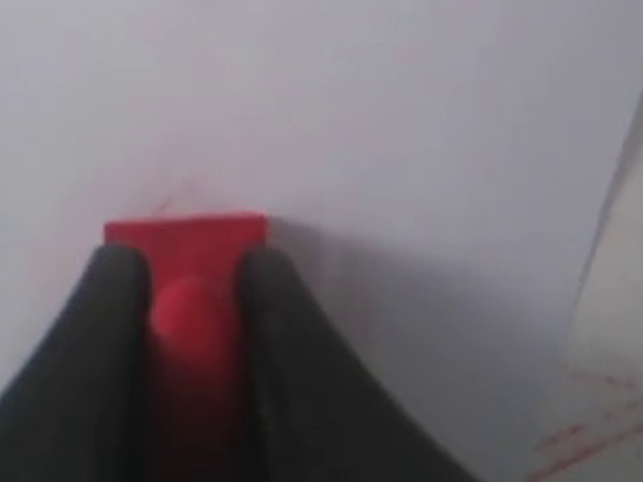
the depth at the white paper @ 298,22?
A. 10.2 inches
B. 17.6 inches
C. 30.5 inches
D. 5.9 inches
D
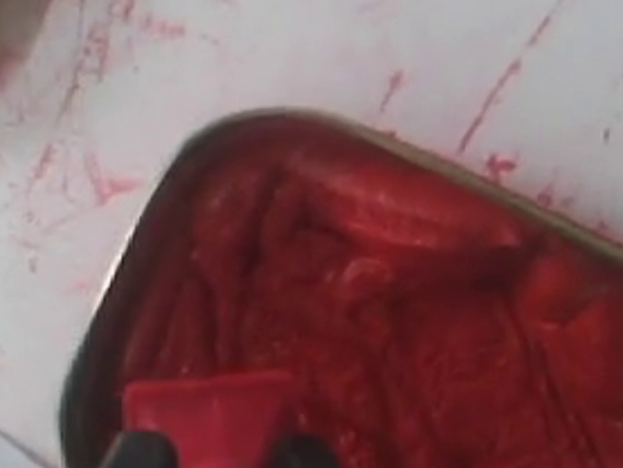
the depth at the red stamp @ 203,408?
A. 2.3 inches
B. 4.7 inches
B
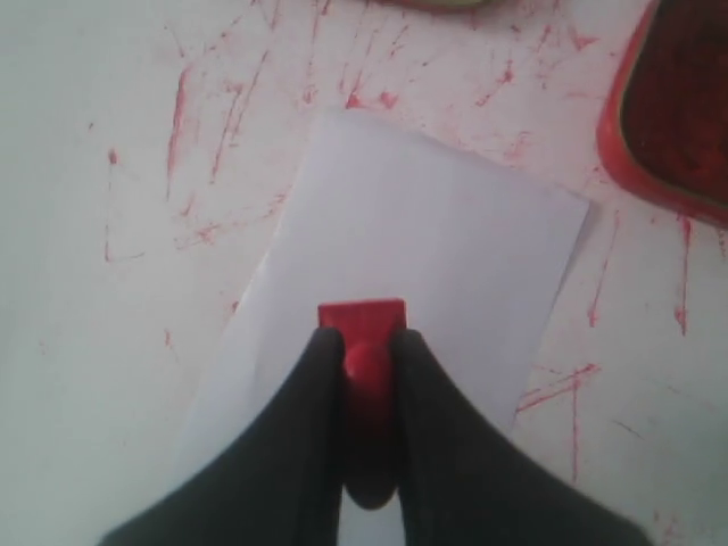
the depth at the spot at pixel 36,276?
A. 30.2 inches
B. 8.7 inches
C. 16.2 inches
B
